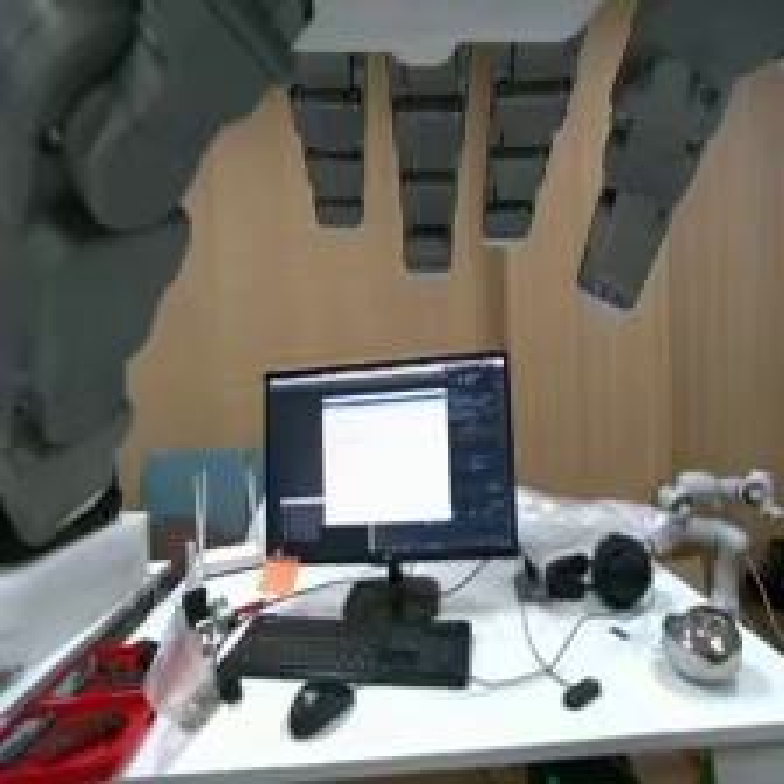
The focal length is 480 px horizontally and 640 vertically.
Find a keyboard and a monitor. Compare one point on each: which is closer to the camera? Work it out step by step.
Keyboard: pixel (274, 645), depth ~ 90.1 cm
Monitor: pixel (393, 463), depth ~ 104.0 cm
Comparison: 90.1 < 104.0
Closer to the camera: keyboard
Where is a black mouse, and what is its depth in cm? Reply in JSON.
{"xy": [316, 705], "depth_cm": 71.4}
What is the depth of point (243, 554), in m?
1.319
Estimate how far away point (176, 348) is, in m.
2.808
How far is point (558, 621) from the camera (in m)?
0.927
